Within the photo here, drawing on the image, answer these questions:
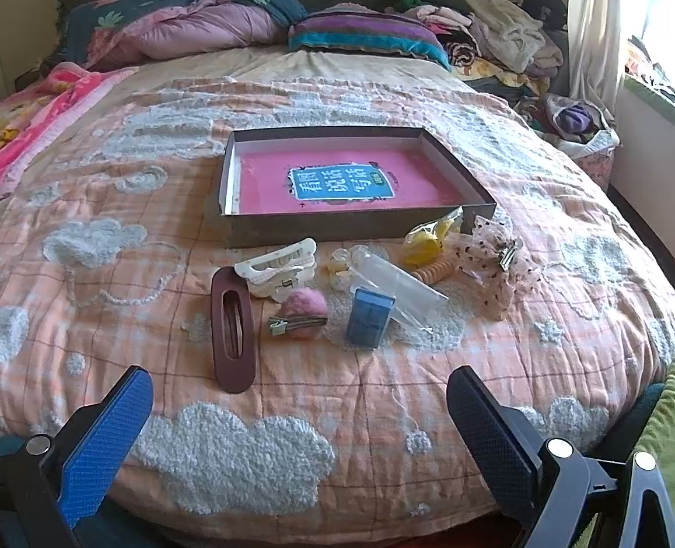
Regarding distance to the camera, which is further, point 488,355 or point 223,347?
point 488,355

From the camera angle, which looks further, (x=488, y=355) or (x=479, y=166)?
(x=479, y=166)

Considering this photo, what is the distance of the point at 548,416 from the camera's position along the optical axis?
262mm

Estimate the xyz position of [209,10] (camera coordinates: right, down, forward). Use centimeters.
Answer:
(-47.0, -104.9, 107.1)

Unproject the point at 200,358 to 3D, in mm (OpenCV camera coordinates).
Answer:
(-106, 67, 263)

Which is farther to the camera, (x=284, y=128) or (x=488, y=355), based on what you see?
(x=284, y=128)

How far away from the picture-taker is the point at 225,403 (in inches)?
9.60

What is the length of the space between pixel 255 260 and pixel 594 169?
5.472ft

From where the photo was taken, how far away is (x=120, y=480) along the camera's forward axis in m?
0.205

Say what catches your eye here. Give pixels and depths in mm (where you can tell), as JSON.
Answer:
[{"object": "shallow open box", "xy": [240, 176], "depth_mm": 451}, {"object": "long maroon hair clip", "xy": [232, 329], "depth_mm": 273}, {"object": "clear plastic pouch", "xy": [406, 284]}, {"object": "quilt", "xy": [356, 397], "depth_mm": 257}, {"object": "dotted sheer bow", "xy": [496, 263], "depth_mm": 320}, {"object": "small blue box", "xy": [369, 317], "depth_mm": 274}]

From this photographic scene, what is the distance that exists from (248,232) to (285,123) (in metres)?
0.336

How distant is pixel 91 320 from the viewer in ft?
0.891

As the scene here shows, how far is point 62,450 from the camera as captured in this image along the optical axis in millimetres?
57

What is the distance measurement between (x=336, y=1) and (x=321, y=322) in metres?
2.103

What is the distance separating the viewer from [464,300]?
33.3 cm

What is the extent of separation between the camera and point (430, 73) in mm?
1012

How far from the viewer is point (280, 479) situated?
22.5 cm

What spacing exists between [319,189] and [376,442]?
0.978ft
